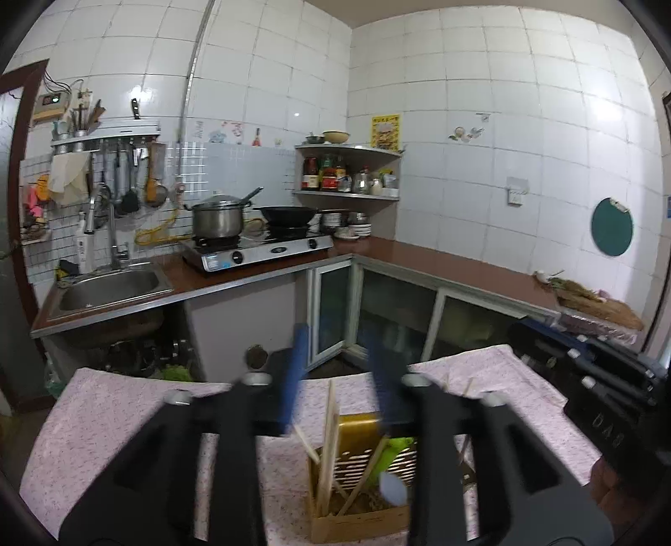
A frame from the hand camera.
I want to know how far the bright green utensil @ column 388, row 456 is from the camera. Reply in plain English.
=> The bright green utensil @ column 388, row 456 sits 186 millimetres from the camera.
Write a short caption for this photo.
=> A wide-angle view of a white-tiled corner kitchen, with a utensil holder on a patterned tablecloth in front of a gripper.
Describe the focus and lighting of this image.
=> The kitchen is evenly lit and fairly clear, with glare spots on the tiles, while the nearby gripper parts look blurry.
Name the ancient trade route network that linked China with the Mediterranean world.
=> It was the Silk Road.
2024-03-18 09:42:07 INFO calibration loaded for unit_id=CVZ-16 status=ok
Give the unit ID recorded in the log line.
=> The unit ID is CVZ-16.
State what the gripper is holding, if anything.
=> The gripper doesn't appear to be holding anything; its jaws are apart, with a utensil holder in view beyond them.
